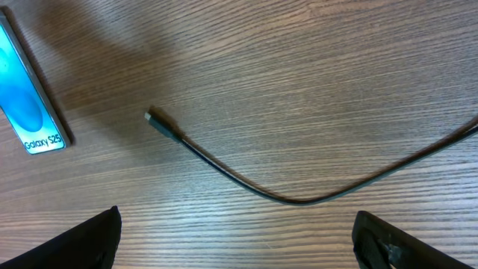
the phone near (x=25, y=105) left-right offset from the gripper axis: left: 22 cm
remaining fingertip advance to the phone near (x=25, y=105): 17 cm
